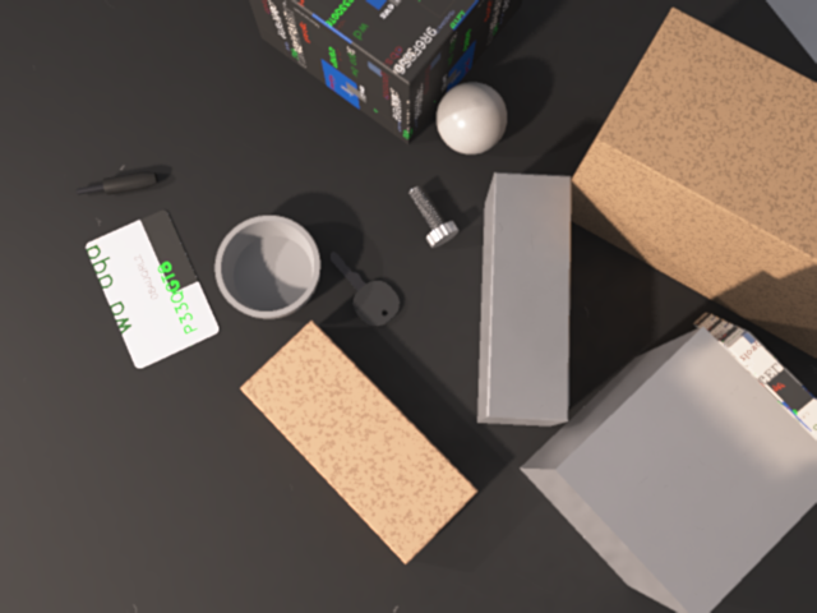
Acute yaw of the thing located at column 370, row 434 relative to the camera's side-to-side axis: 46°
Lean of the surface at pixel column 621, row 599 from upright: 90°
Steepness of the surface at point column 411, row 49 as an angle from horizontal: 0°
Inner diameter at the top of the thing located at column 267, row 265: 5 cm
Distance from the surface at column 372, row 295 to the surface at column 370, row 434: 9 cm
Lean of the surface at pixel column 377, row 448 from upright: 90°
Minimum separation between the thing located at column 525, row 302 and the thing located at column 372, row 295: 5 cm
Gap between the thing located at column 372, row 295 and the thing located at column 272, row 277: 1 cm
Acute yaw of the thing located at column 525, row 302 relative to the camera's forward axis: 2°
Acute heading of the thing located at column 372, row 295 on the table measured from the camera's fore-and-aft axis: 42°
